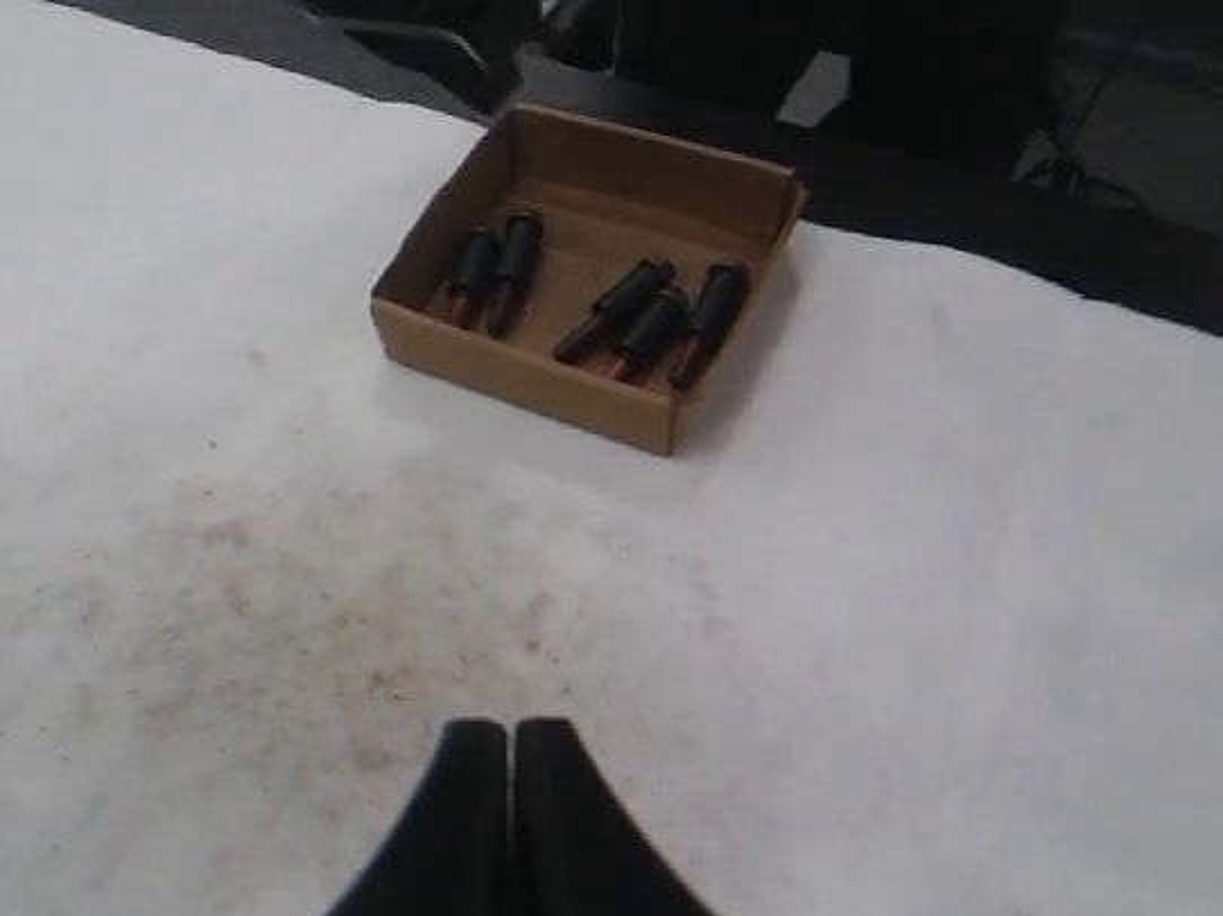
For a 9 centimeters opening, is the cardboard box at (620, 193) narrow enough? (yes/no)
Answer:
no
